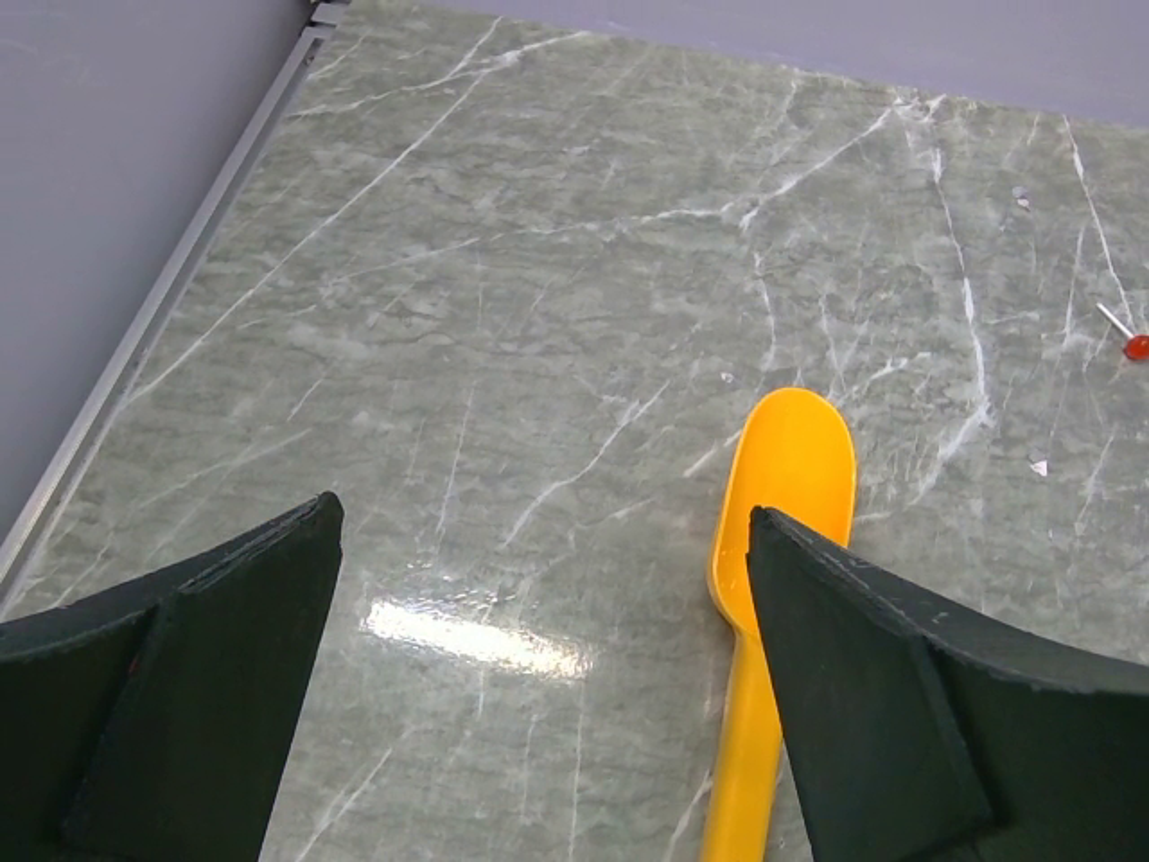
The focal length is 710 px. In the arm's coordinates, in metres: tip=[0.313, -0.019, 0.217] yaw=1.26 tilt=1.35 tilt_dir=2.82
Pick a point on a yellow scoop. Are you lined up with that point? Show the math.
Yellow scoop: at (792, 467)
Where the gripper would land, going straight down: (538, 669)
Gap right in the picture ≈ 0.113 m
Gap up in the picture ≈ 0.084 m
Picture right, in the arm's axes = (cos(yaw), sin(yaw)) = (cos(1.26), sin(1.26)) = (0.306, 0.952)
Picture up, in the arm's axes = (-sin(yaw), cos(yaw)) = (-0.952, 0.306)
Move = gap right * picture right + gap up * picture up = 0.113 * (0.306, 0.952) + 0.084 * (-0.952, 0.306) = (-0.045, 0.133) m
New position = tip + move = (0.313, -0.019) + (-0.045, 0.133) = (0.268, 0.114) m
Length of the move = sqrt((-0.045)^2 + 0.133^2) = 0.140 m
Lined up (within 0.02 m)? 0.140 >= 0.02, so no
